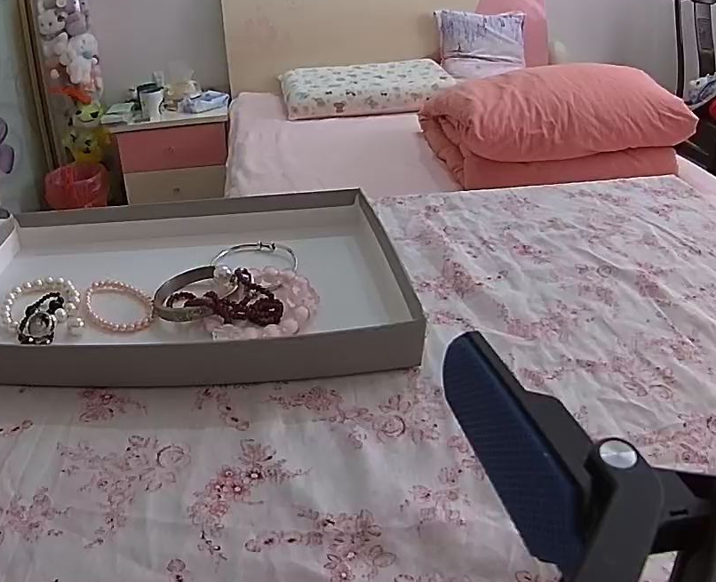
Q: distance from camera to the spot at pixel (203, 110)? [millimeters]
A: Around 1977 mm.
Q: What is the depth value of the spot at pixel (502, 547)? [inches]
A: Around 8.6 in.
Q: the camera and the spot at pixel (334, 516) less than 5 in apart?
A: no
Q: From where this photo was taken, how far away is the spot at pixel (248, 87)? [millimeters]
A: Depth: 2153 mm.
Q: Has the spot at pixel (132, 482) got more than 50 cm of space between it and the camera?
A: no
